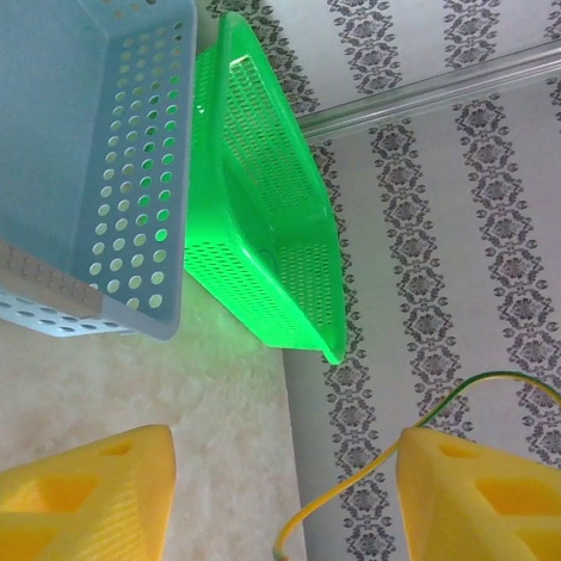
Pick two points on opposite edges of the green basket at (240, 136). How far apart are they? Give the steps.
True span ≈ 35.7 cm
Edge pixels: (247, 24), (268, 345)
Span in the image = √((268 - 247)² + (345 - 24)²) = 322 px
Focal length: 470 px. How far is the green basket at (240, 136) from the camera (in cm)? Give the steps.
Depth = focal length · true span / span in the image = 470 · 35.7 / 322 = 52.1 cm
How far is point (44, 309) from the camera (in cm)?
23.6
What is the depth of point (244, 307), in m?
0.487
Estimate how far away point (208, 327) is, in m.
0.479
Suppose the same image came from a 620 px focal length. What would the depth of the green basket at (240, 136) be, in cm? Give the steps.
Depth = focal length · true span / span in the image = 620 · 35.7 / 322 = 68.7 cm
